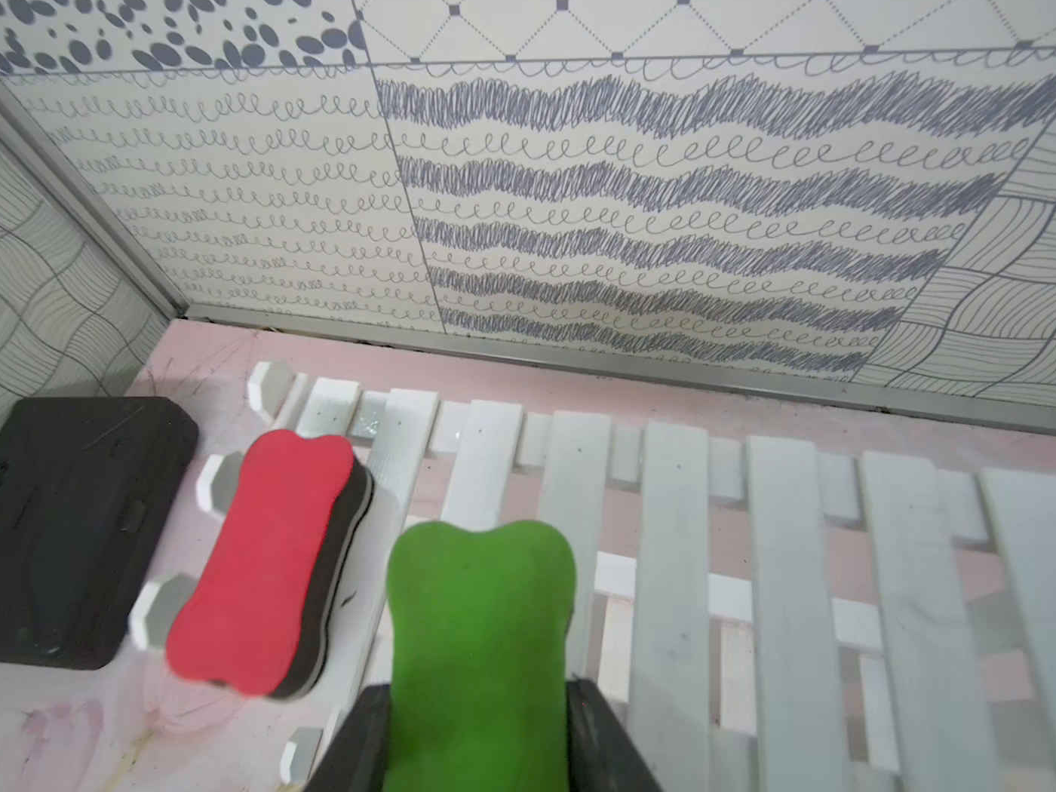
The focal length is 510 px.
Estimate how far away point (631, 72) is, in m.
0.32
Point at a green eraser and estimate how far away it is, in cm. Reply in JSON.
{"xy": [482, 591], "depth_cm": 9.4}
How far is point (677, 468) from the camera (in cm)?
16.1
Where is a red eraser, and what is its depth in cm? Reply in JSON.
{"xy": [250, 629], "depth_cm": 13.4}
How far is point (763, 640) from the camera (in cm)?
13.4
